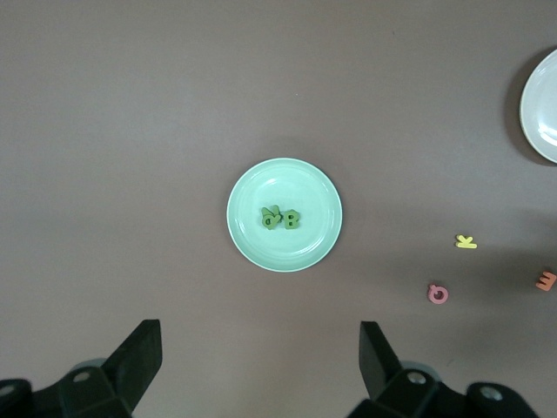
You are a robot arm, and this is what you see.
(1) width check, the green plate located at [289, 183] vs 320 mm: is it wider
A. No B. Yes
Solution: A. No
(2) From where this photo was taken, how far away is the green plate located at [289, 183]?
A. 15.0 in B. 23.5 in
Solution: B. 23.5 in
